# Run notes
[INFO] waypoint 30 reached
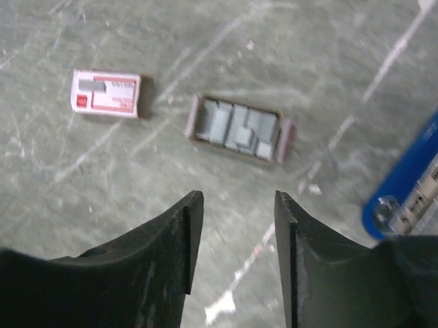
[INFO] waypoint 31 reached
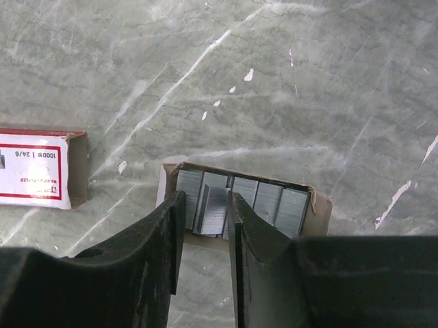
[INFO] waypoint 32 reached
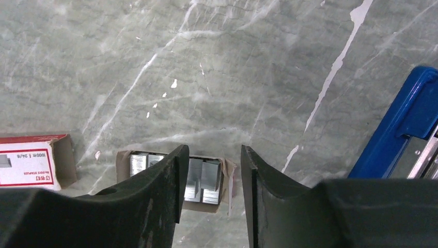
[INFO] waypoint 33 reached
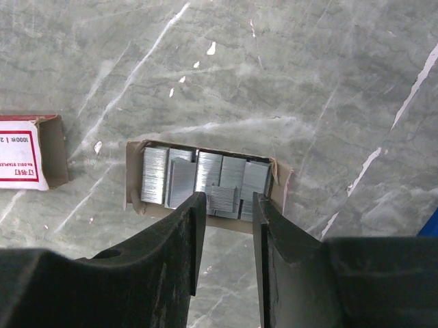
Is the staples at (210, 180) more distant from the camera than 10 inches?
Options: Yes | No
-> No
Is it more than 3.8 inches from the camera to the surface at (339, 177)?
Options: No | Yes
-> Yes
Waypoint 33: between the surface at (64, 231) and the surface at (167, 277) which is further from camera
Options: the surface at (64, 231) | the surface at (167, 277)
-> the surface at (64, 231)
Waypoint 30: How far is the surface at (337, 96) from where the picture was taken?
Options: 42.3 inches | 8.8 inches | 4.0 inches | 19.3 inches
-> 8.8 inches
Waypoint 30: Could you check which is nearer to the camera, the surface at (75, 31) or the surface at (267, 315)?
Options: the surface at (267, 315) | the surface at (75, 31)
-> the surface at (267, 315)
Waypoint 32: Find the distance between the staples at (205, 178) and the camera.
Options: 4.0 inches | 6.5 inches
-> 6.5 inches
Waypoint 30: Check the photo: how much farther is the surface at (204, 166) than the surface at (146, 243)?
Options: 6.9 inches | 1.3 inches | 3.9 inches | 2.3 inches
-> 6.9 inches
